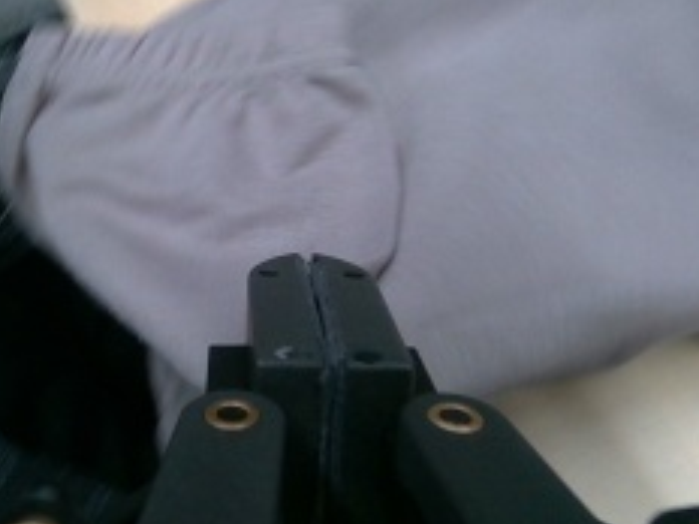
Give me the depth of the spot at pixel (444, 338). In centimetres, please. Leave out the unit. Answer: 16.1
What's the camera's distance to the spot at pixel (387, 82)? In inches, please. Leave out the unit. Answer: 7.5
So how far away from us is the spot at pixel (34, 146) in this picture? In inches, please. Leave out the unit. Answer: 6.8
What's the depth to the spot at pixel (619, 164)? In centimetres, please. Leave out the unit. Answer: 18.0
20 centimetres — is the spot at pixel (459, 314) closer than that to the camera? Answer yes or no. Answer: yes
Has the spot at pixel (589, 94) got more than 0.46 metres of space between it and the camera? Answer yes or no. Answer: no
